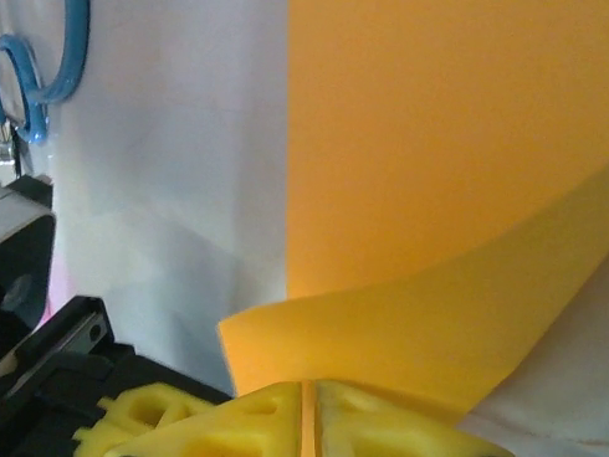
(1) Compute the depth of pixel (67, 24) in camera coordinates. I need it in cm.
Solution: 21.0 centimetres
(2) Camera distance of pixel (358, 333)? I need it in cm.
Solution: 9.2 centimetres
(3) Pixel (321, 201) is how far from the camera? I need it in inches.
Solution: 4.6 inches
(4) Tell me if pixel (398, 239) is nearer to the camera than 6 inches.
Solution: yes
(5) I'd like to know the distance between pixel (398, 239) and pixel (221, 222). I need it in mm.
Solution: 76 millimetres
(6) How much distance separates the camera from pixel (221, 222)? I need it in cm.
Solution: 16.0 centimetres
